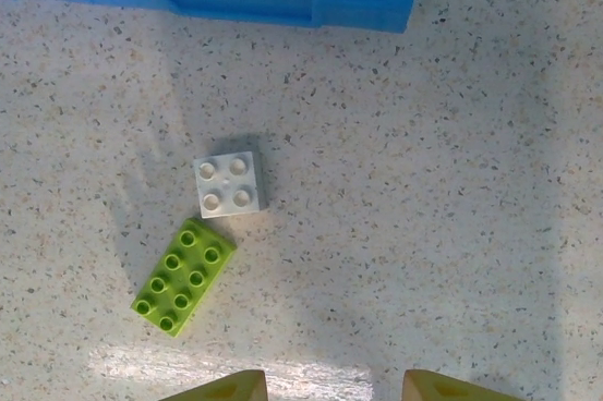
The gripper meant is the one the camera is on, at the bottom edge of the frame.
fingertips to the white square brick @ 229,183, forward component along the approach axis only? A rough figure will do.
141mm.
Horizontal alignment with the white square brick @ 229,183 requires moving which way, left or right?
Left.
